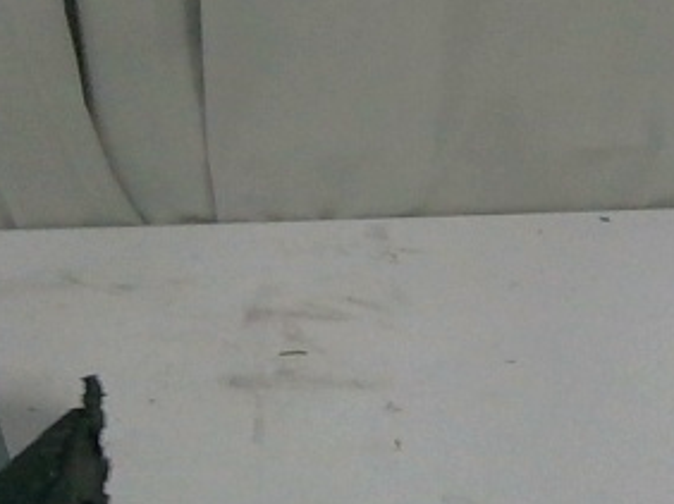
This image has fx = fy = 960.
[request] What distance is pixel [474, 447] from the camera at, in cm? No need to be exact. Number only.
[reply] 45
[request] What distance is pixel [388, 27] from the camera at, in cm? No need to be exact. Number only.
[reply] 53
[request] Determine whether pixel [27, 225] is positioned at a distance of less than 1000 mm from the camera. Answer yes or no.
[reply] Yes
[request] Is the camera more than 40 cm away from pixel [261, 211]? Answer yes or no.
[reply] Yes
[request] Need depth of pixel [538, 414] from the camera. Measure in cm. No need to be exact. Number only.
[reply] 47
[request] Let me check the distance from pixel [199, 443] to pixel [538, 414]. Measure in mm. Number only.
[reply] 166
